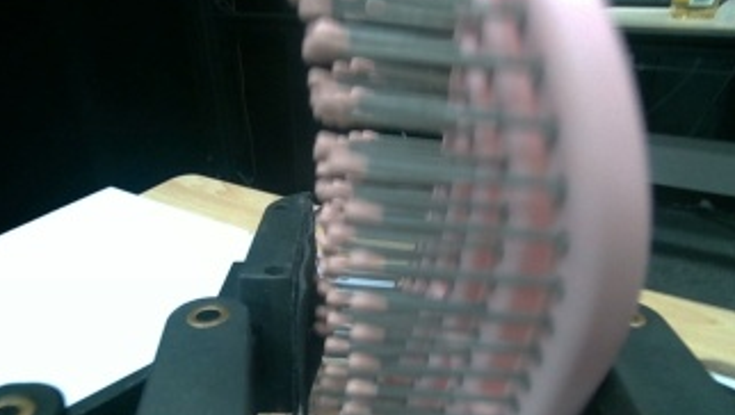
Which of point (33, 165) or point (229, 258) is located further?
point (33, 165)

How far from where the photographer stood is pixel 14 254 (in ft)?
1.330

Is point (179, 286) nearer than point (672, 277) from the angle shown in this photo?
Yes

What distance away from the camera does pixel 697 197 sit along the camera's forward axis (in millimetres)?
1695

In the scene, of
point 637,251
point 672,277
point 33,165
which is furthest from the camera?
point 672,277

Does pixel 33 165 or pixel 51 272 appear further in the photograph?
pixel 33 165

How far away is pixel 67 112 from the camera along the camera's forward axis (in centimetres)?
110.9

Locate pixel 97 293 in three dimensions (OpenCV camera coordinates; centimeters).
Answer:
(-20.1, 6.4, 35.9)

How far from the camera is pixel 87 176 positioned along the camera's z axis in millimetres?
1185

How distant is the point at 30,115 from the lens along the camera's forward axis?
1047mm

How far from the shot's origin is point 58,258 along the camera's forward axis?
0.399 meters

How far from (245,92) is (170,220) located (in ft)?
3.250

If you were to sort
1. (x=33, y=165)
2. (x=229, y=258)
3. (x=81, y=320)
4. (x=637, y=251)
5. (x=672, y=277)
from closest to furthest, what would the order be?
(x=637, y=251)
(x=81, y=320)
(x=229, y=258)
(x=33, y=165)
(x=672, y=277)

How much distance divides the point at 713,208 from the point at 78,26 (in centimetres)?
194.6

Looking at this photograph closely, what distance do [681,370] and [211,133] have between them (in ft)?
4.658

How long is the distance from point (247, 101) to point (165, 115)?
0.225 metres

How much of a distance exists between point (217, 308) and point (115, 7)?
51.50 inches

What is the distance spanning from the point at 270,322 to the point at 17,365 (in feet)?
0.997

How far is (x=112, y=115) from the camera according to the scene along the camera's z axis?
119.9 centimetres

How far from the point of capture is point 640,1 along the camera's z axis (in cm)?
116.3

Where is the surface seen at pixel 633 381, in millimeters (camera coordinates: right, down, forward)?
(33, 22, 63)

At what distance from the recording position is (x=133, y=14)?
1.180 metres

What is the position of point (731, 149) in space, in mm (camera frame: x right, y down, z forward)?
(959, -154, 1341)
